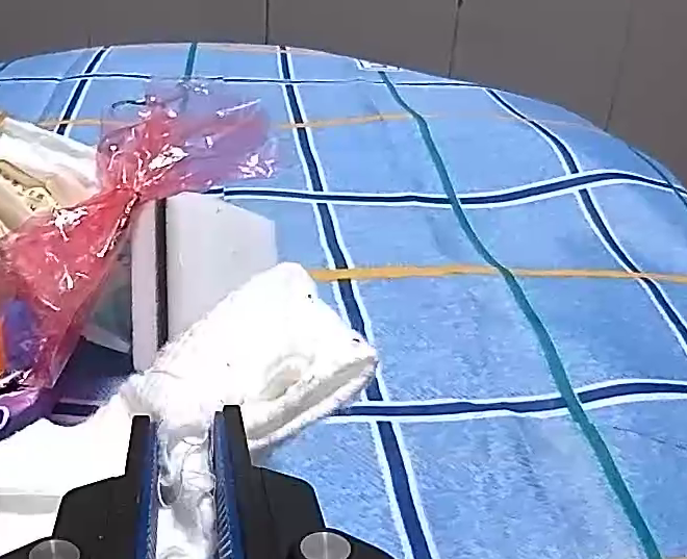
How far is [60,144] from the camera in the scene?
226mm

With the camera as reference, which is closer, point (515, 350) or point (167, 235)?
point (167, 235)

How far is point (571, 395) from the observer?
0.24 m

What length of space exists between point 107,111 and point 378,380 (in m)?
0.28

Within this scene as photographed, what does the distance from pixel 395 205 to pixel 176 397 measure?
236 mm

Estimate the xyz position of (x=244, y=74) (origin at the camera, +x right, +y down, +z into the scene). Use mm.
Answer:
(-73, -160, 481)

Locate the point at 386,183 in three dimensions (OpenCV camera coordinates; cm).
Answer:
(2.6, -5.4, 36.6)

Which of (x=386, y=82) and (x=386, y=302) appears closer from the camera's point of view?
(x=386, y=302)

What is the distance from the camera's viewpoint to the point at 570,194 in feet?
1.19

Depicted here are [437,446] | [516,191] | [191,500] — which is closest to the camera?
[191,500]

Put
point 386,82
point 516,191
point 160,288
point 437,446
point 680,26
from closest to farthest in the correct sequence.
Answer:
point 160,288 < point 437,446 < point 516,191 < point 386,82 < point 680,26

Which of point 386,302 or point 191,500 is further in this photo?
point 386,302

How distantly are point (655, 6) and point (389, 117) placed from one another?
1255 millimetres

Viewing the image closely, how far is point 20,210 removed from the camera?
20.0cm

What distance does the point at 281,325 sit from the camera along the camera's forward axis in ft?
0.47

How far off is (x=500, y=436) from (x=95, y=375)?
149mm

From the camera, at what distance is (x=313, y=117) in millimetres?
428

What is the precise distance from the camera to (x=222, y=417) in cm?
11.6

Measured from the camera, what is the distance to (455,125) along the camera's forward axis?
42.1 centimetres

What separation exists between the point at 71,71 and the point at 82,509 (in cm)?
45.9

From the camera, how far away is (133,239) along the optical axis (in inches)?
7.69

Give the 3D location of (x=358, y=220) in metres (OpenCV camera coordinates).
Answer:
(0.008, -0.031, 0.334)

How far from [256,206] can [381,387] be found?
139mm
